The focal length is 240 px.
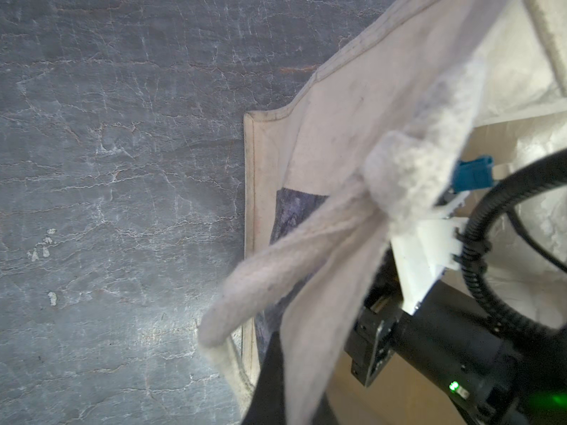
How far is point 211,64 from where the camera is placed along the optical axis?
290 millimetres

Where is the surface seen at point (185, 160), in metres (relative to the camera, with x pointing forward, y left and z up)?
(0.289, 0.118, 0.059)

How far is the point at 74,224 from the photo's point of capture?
0.261 metres

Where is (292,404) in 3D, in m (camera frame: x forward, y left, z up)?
(0.063, -0.002, -0.047)

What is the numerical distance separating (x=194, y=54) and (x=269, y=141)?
130mm

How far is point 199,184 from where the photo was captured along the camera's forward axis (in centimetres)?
29.5

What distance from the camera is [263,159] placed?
0.315 metres

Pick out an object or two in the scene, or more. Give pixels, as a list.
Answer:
- bunched cream woven strap handle [289, 265]

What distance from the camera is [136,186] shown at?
276mm

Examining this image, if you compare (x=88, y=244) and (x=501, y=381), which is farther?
(x=88, y=244)

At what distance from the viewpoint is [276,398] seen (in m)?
0.061

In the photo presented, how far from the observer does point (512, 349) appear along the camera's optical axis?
0.398ft

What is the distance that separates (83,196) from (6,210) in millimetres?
67

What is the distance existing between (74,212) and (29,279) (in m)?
0.078

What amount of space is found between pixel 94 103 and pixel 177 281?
208mm

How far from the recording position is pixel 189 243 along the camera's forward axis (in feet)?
0.975

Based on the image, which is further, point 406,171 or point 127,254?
point 127,254

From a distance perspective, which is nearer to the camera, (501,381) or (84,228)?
(501,381)
